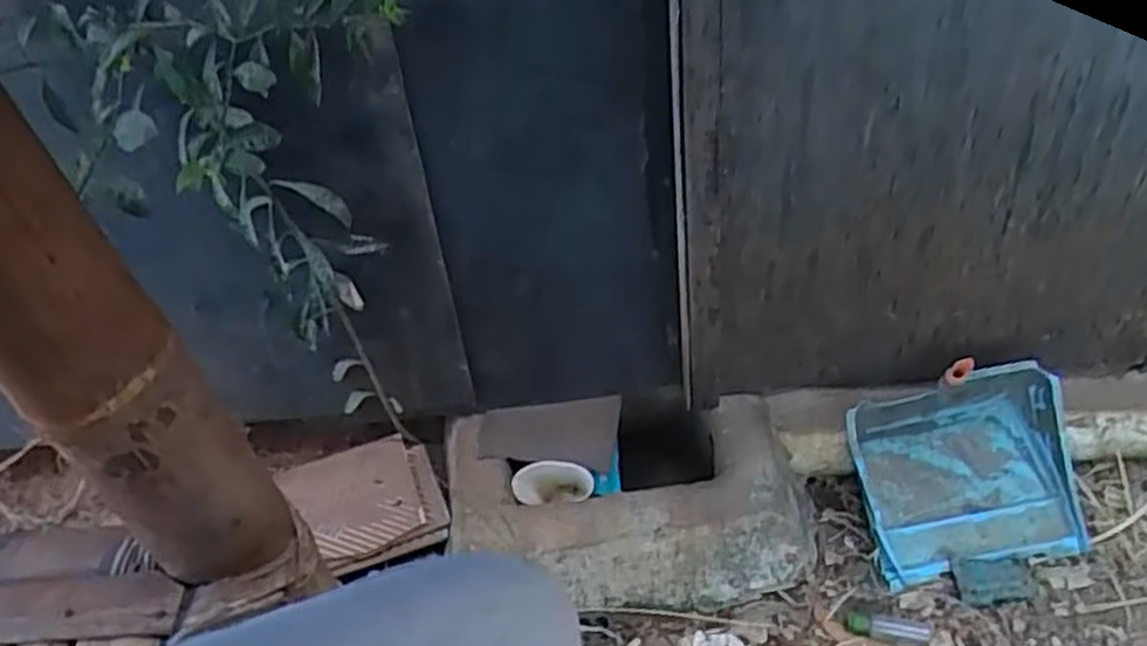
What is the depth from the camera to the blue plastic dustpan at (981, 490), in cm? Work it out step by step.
Edge pixels: (862, 496), (1070, 453)
Physical size across the view ~ 30.7 cm
Apparent size = sqrt((1070 - 862)**2 + (496 - 453)**2) = 212 px
Focal length ~ 840 px
Distance = focal length * physical size / apparent size = 840 * 30.7 / 212 = 121.6 cm
